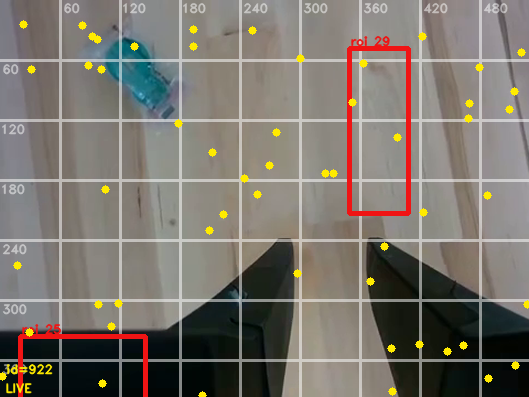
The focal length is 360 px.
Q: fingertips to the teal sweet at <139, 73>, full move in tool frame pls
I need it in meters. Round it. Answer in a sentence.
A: The hand-frame displacement from the fingertips to the teal sweet at <139, 73> is 0.11 m left, 0.05 m up and 0.12 m forward.
